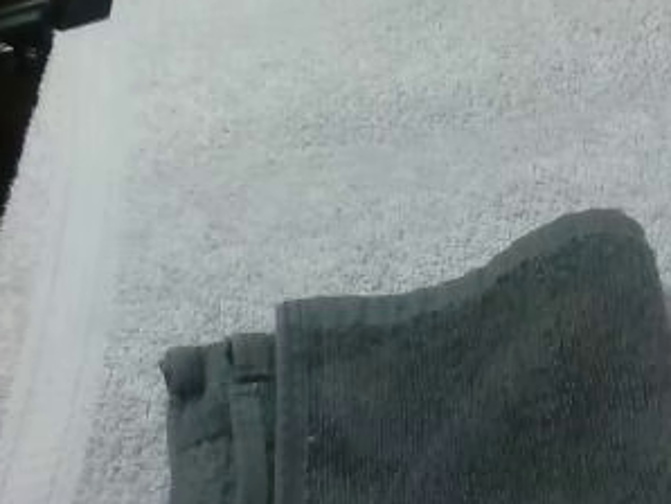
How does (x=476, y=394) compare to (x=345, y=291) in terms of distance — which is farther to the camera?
(x=345, y=291)

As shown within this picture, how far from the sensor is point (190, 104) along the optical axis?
535 millimetres

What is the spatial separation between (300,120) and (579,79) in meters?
0.104

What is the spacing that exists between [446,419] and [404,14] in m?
0.220

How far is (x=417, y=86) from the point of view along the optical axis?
499mm

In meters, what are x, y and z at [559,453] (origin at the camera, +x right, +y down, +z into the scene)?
(0.055, 0.050, 0.336)

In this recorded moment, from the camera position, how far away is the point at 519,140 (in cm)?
46.0

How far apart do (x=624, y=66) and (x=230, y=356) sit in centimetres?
17.8

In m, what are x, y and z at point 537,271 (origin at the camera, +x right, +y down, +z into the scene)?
(0.056, 0.005, 0.376)

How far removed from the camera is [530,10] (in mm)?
511

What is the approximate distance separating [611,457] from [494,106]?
0.596ft

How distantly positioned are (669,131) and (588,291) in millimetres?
103

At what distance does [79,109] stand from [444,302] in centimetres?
22.1

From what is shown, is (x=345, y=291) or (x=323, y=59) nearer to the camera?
(x=345, y=291)

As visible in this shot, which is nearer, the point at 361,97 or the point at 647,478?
the point at 647,478

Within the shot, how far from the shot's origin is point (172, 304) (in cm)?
45.7

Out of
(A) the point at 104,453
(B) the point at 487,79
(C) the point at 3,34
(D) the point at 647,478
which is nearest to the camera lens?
(D) the point at 647,478

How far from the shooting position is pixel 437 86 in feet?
1.626

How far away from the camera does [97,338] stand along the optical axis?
45.8 cm

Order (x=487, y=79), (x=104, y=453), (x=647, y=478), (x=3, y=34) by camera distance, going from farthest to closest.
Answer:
(x=3, y=34) > (x=487, y=79) > (x=104, y=453) > (x=647, y=478)

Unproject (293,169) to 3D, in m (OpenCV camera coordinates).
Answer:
(-0.014, -0.029, 0.487)

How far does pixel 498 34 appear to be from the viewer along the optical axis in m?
0.506

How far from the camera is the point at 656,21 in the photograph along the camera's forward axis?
0.483 meters
